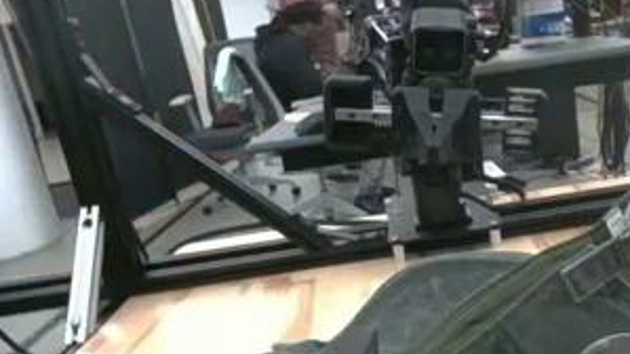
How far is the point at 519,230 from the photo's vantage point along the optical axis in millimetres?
743

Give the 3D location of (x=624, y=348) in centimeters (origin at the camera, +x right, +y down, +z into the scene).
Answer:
(13.3, 7.4, 27.2)

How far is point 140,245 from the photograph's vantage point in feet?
2.719

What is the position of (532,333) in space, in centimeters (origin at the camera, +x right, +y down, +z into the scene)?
(9.4, 6.9, 28.4)

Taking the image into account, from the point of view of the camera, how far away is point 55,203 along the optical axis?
478.0cm

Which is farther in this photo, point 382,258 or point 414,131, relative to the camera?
point 382,258

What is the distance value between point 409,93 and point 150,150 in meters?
0.332

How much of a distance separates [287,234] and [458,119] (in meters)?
0.294

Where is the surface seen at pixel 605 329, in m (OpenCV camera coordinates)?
(0.127, 0.067, 0.280)

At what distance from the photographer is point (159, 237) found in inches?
36.89

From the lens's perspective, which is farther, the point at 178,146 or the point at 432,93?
the point at 178,146

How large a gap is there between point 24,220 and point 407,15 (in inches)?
170.72

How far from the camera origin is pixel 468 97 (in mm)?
549

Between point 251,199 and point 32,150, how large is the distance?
13.839ft

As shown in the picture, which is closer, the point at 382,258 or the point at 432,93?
the point at 432,93

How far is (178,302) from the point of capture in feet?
2.524

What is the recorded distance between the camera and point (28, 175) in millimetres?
4582

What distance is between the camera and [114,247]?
0.808m

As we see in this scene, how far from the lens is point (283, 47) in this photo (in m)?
3.277

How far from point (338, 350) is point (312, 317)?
1.842 feet

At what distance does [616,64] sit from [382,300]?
3.214 ft
